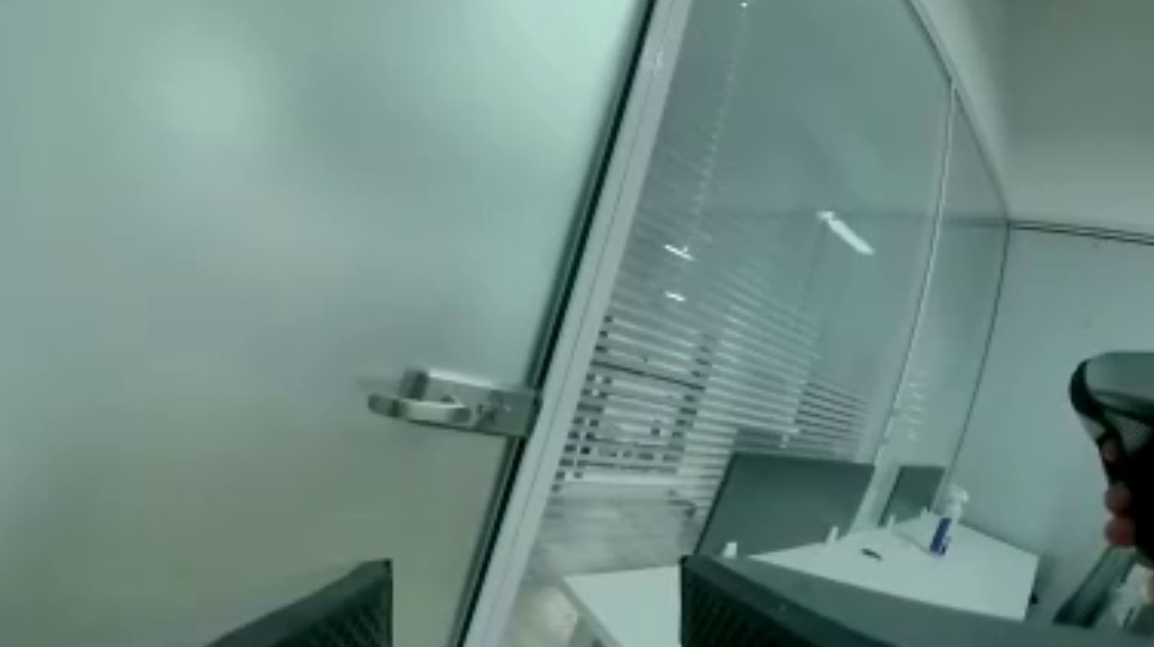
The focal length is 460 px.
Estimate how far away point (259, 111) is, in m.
0.406
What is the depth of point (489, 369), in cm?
59.4
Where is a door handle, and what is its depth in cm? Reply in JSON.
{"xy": [455, 403], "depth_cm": 56.4}
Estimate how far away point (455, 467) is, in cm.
59.7
